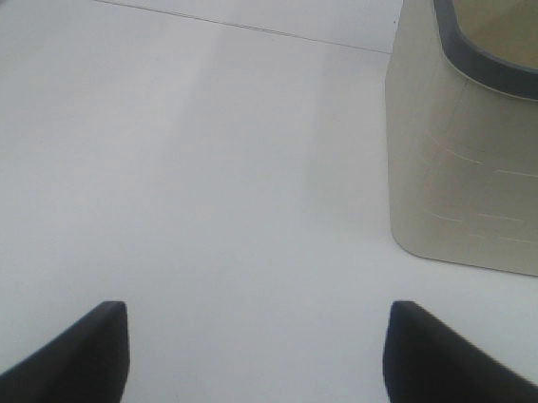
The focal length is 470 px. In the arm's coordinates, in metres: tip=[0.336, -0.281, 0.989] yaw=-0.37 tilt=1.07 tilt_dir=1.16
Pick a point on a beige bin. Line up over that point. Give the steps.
Beige bin: at (470, 182)
Where the gripper would land: below the picture
Offset right in the picture: about 0.173 m
Offset up in the picture: about 0.190 m
Picture right, in the arm's axes = (cos(yaw), sin(yaw)) = (cos(-0.37), sin(-0.37)) = (0.932, -0.362)
Picture up, in the arm's axes = (-sin(yaw), cos(yaw)) = (0.362, 0.932)
Move = offset right * picture right + offset up * picture up = 0.173 * (0.932, -0.362) + 0.190 * (0.362, 0.932) = (0.230, 0.114) m
Target = tip + move = (0.336, -0.281) + (0.230, 0.114) = (0.566, -0.167) m
Distance to move = sqrt(0.230^2 + 0.114^2) = 0.257 m
Lined up before moving (within 0.02 m)? 0.257 >= 0.02, so no
